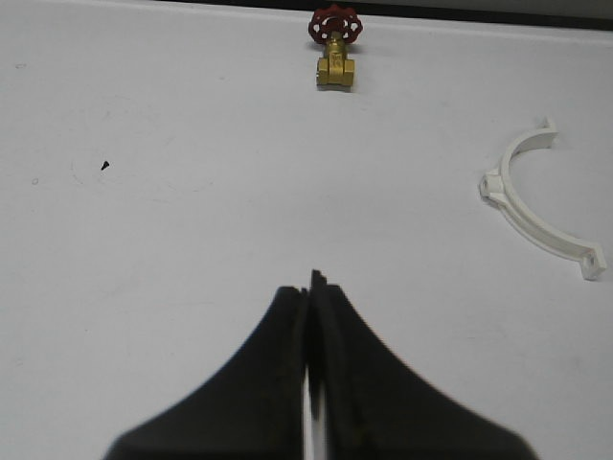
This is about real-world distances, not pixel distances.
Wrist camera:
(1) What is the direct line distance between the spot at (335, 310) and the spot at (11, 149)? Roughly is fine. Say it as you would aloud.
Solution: Thirty-seven centimetres.
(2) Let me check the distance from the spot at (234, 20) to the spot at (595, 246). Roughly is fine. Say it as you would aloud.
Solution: Forty centimetres.
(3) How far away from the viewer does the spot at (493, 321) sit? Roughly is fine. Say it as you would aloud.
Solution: Thirty-three centimetres.
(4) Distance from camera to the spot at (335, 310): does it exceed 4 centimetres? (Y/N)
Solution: Y.
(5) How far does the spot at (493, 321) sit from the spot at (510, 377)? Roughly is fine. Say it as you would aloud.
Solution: Four centimetres.
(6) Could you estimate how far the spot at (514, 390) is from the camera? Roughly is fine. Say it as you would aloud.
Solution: Thirty centimetres.
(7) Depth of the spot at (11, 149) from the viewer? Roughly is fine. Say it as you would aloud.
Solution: Thirty-eight centimetres.
